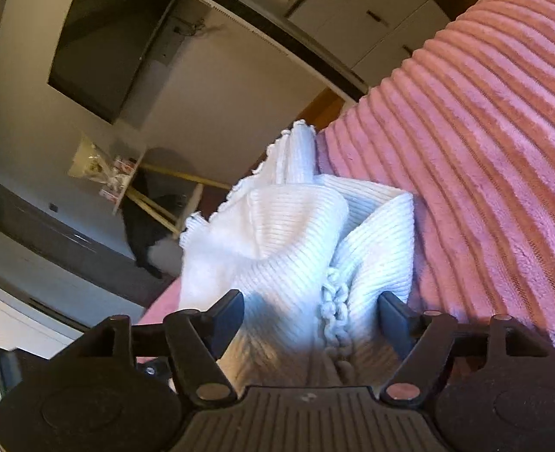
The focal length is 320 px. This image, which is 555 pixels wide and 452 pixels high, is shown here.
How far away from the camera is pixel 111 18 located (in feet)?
3.90

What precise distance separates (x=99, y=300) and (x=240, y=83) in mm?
2877

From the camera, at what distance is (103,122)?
1.76m

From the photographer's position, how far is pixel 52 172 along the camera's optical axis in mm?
2111

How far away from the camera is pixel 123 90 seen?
4.953 ft

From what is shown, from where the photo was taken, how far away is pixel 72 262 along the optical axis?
3008 millimetres

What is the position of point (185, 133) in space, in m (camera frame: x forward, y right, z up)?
(1.813, -0.555, 0.543)

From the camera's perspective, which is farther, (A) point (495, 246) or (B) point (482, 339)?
(A) point (495, 246)

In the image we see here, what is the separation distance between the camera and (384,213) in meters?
0.14

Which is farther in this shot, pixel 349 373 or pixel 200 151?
pixel 200 151

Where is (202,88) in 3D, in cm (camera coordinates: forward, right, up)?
(158.8, -41.5, 72.5)

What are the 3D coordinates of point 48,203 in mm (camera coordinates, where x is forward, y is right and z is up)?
(2392, -2097, 202)

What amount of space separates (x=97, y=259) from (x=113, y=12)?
97.13 inches

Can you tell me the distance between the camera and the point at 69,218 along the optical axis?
2532 mm

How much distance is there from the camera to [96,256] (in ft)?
9.53

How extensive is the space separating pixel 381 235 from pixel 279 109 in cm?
163.9

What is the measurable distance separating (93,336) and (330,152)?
20.2 cm

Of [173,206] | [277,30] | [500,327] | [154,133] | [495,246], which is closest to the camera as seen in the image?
[500,327]

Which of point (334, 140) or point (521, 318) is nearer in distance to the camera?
point (521, 318)

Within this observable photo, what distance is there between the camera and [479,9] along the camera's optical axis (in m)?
0.15

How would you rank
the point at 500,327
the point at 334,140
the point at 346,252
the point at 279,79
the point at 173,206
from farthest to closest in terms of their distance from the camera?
the point at 173,206 → the point at 279,79 → the point at 334,140 → the point at 346,252 → the point at 500,327

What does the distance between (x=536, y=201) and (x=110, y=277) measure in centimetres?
370.1
